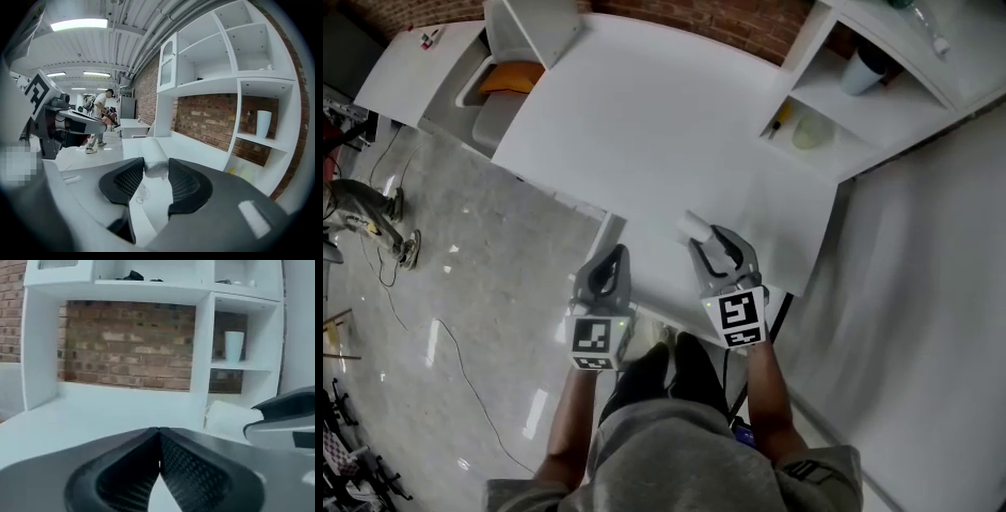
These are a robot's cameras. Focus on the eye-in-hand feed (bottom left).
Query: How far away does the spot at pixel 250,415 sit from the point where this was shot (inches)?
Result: 7.4
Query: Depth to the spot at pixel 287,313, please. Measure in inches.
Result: 30.1
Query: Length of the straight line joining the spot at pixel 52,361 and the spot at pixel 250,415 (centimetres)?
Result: 85.0
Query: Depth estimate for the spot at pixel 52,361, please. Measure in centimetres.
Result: 73.2
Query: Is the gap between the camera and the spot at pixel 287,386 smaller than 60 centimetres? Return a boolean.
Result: false
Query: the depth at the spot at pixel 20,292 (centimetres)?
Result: 73.3
